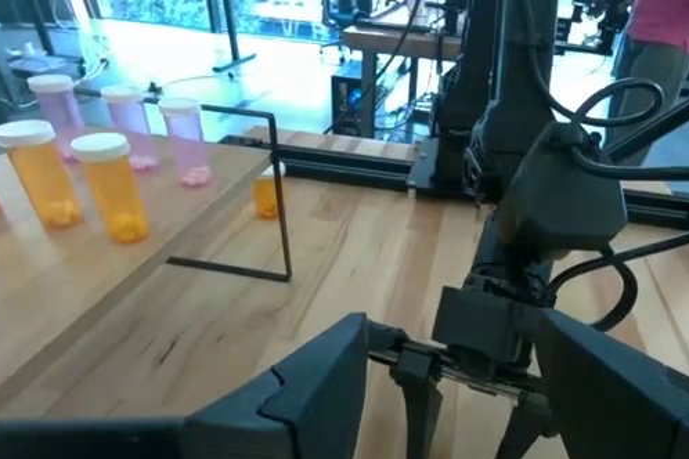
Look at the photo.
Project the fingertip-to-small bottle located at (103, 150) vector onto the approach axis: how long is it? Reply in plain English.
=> The small bottle located at (103, 150) is 14.4 cm ahead.
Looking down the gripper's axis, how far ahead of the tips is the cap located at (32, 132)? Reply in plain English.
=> 16.0 cm forward.
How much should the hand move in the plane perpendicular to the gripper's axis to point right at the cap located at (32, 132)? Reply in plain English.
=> Just 22.3 cm to the left and 3.4 cm up.
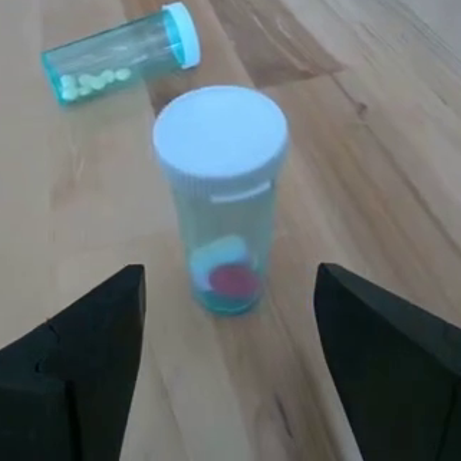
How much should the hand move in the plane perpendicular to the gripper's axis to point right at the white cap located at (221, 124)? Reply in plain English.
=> Just 0.4 cm to the left and 3.8 cm up.
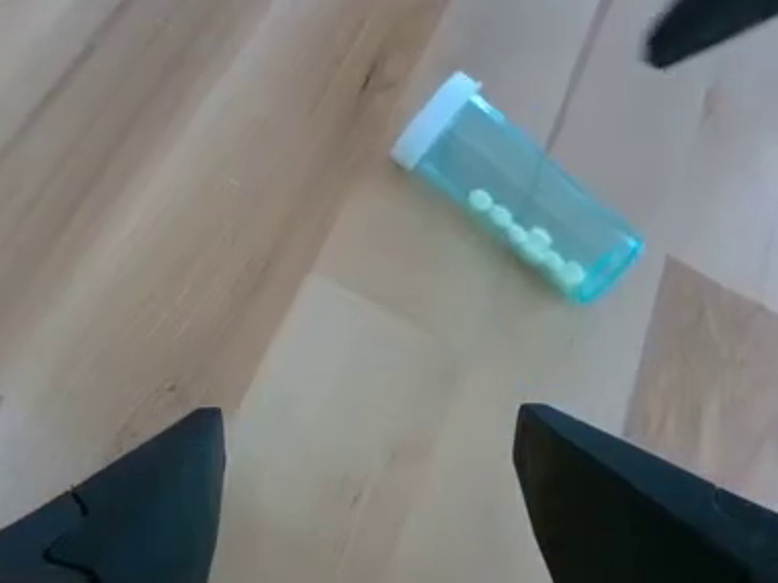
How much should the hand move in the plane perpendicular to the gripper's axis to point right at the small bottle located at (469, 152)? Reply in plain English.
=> Just 3.2 cm to the right and 3.7 cm up.
